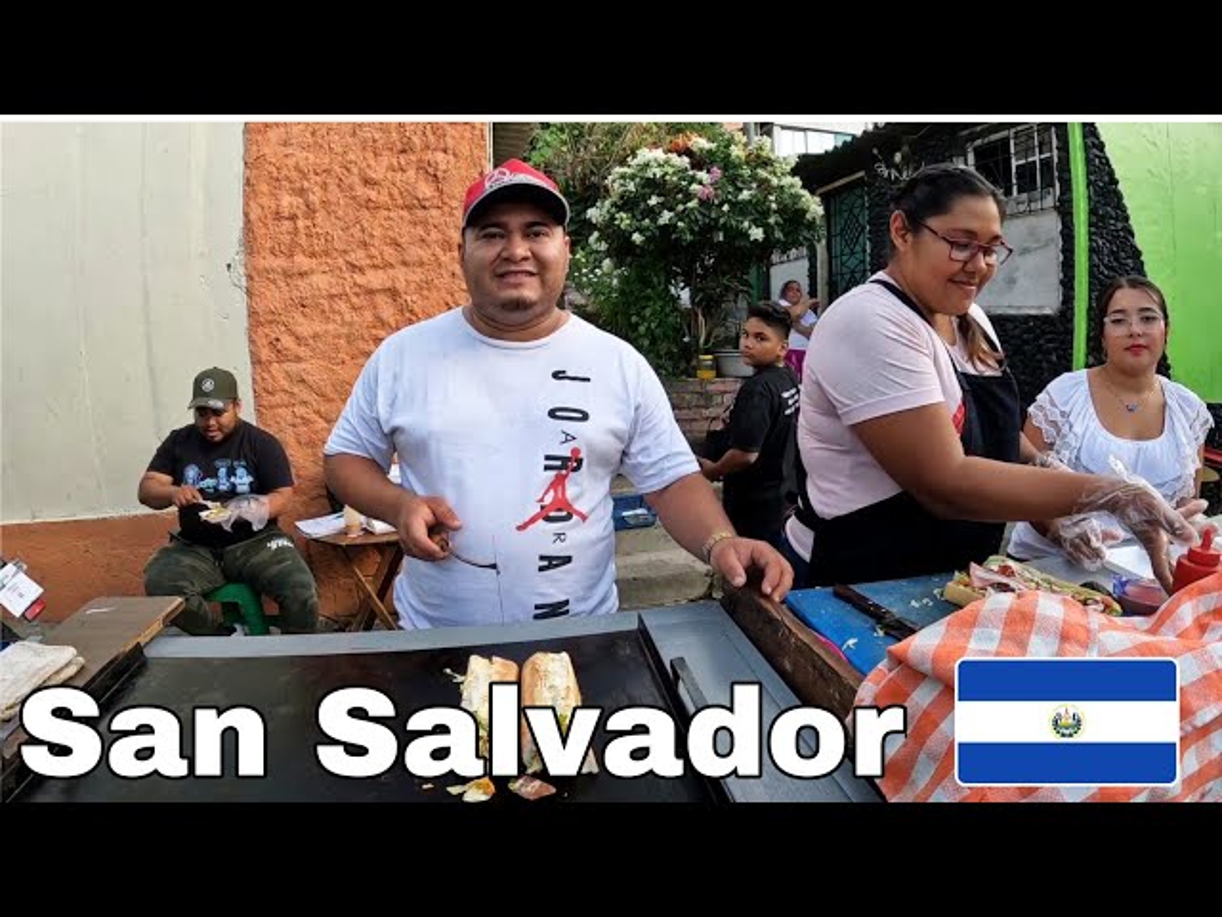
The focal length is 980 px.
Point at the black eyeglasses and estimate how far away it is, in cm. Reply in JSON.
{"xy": [972, 247], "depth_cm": 154.6}
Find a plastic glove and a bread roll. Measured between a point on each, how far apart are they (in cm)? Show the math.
Plastic glove: at (1140, 516), depth ≈ 146.7 cm
Bread roll: at (548, 694), depth ≈ 118.8 cm
Difference across the image ≈ 89.3 cm
Depth difference = 146.7 - 118.8 = 27.9 cm
Straight-line distance = √(difference across the image² + depth difference²) = √(89.3² + 27.9²) = 93.6 cm
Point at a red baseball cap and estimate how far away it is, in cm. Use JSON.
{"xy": [516, 186], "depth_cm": 152.5}
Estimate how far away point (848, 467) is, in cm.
162.5
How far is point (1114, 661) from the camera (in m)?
0.990
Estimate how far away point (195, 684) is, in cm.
127.5
